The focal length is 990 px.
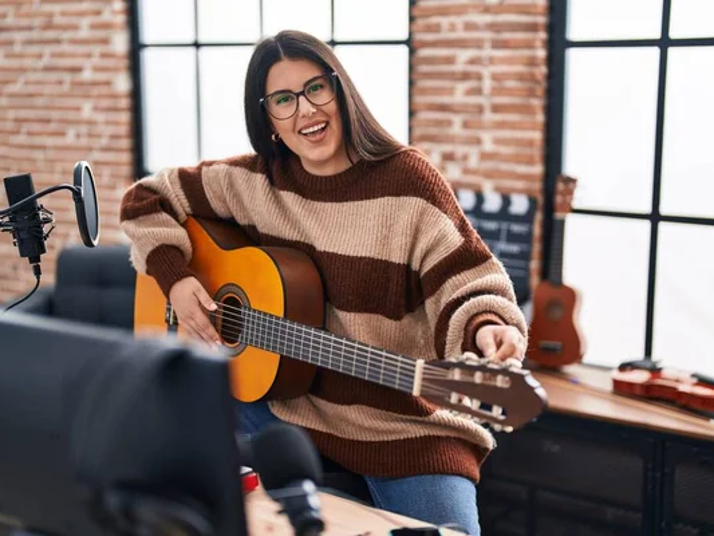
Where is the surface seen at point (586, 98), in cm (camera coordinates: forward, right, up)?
(306, 71, 52)

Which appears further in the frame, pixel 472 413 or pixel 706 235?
pixel 706 235

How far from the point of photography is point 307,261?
6.73ft

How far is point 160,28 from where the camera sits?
4004mm

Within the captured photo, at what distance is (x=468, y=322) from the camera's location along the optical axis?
1.78 metres

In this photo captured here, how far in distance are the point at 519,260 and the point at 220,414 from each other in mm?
2239

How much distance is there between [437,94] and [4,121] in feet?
6.96

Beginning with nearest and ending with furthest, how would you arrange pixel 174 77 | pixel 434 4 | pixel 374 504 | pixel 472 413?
pixel 472 413
pixel 374 504
pixel 434 4
pixel 174 77

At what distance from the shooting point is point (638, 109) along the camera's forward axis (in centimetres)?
298

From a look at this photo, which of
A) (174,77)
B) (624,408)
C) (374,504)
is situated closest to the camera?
(374,504)

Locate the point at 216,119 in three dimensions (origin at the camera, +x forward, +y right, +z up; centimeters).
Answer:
(395, -56, 59)

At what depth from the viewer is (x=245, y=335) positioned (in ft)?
6.96

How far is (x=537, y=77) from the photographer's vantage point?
2996mm

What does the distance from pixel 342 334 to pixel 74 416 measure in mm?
1153

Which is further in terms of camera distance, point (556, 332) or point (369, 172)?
point (556, 332)

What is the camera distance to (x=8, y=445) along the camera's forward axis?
0.96m

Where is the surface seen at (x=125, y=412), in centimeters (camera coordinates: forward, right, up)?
(83, -19, -12)

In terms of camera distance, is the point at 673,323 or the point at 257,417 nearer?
the point at 257,417

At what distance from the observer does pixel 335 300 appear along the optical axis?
2.03 m

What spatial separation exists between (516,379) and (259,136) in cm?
94

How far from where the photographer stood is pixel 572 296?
2.89 m

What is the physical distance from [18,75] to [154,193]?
7.40 ft

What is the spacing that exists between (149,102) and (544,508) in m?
2.33
